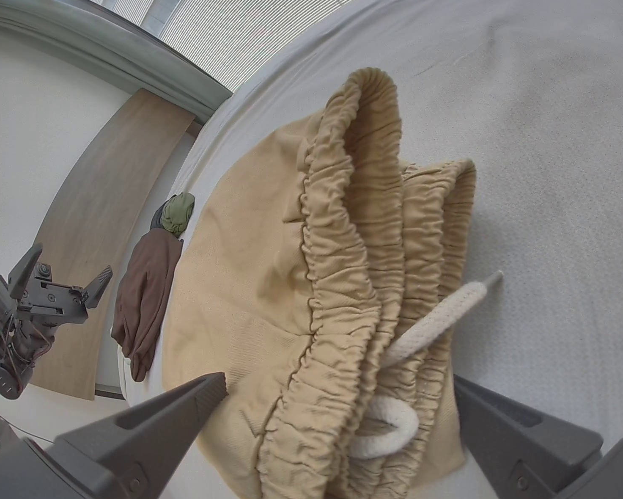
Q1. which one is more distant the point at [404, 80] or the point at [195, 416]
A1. The point at [404, 80] lies farther out.

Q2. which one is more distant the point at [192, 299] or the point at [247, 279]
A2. The point at [192, 299] lies farther out.

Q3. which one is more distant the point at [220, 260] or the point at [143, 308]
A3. The point at [143, 308] lies farther out.

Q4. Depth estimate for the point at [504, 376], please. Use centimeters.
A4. 5.2 cm or so.

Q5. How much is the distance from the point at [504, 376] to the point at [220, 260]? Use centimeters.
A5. Best guess: 18.0 cm.

